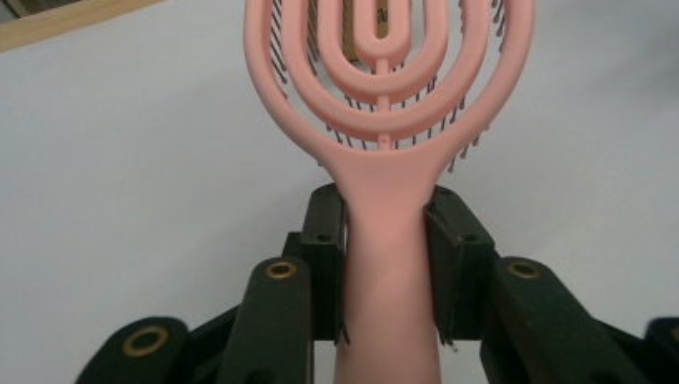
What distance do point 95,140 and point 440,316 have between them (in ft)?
0.839

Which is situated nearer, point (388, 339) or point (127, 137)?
point (388, 339)

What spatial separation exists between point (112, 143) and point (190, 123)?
5.1 cm

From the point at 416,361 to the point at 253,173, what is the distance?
17.0cm

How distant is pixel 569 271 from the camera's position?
18.0 centimetres

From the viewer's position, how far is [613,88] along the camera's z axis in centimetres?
25.4

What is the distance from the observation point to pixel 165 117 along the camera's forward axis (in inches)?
9.90

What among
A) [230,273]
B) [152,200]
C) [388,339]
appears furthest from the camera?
[152,200]

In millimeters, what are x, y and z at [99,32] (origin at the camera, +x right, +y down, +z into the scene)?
(-207, -138, 313)

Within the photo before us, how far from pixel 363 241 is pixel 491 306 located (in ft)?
0.091

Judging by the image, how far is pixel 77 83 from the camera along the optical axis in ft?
0.901

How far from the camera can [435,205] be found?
0.081 m

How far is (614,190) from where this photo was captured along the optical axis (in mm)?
206

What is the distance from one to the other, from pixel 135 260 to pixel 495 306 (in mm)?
188

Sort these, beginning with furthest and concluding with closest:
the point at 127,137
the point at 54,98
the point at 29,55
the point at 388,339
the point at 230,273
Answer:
the point at 29,55 > the point at 54,98 > the point at 127,137 > the point at 230,273 > the point at 388,339

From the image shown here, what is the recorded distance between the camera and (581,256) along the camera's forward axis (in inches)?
7.27

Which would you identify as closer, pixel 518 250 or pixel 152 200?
pixel 518 250

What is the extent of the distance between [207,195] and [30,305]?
0.324 feet

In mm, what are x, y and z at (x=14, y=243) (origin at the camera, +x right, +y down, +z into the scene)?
(-179, 28, 200)

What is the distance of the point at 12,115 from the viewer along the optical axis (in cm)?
25.7

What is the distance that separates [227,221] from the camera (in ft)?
0.667

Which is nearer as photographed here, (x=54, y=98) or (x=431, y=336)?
(x=431, y=336)

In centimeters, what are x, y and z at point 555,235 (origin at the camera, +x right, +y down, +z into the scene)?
(11.6, 2.3, 19.2)
